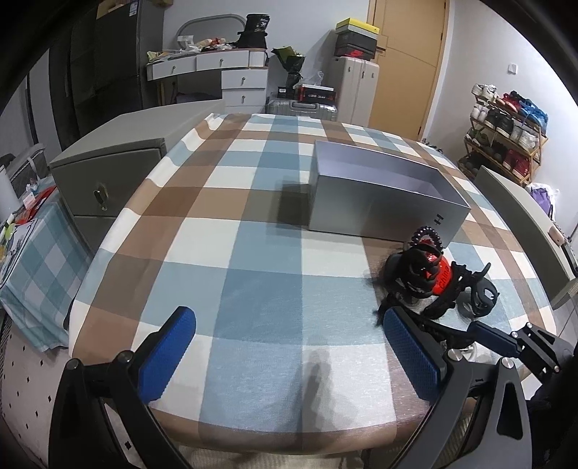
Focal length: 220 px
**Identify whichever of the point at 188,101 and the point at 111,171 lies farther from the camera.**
point at 188,101

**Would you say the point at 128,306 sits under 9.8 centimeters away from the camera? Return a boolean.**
false

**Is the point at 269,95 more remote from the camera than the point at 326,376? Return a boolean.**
true

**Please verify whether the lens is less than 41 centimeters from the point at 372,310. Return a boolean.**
true

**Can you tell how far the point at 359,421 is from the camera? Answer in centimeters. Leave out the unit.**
10

